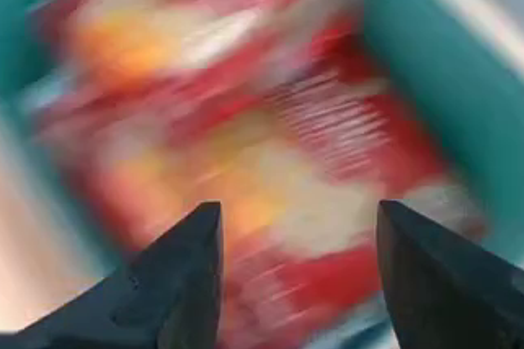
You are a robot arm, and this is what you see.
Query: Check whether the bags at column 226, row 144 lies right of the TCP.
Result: No
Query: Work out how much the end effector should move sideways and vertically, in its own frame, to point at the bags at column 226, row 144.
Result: The gripper should go 0.025 m left and 0.035 m down.
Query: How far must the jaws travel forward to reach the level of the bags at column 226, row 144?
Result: 0.128 m along the approach axis.
